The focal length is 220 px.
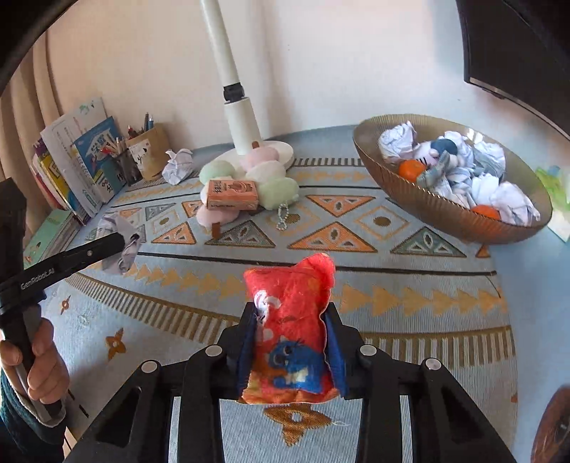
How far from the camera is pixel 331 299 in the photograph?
17.1 cm

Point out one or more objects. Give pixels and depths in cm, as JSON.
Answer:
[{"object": "bowl", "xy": [427, 210], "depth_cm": 14.9}, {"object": "orange box", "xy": [233, 194], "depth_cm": 22.6}, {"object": "red pouch", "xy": [290, 327], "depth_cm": 9.5}]

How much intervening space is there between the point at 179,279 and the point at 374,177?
228mm

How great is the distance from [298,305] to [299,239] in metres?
0.124

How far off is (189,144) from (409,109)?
474mm

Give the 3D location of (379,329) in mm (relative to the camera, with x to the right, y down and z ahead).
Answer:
(68, 57, 147)

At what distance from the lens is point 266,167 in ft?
0.859

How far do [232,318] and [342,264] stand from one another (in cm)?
10.6

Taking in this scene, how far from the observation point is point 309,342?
0.297 ft

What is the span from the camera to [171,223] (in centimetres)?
28.7

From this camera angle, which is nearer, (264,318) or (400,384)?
(400,384)

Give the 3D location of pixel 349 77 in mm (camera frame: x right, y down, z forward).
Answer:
(104, -296, 273)

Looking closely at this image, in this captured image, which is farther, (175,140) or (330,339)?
(175,140)

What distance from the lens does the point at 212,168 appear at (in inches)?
10.82

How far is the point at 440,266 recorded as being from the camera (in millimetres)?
168

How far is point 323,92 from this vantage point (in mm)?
307

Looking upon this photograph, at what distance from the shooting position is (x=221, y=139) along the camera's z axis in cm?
41.9
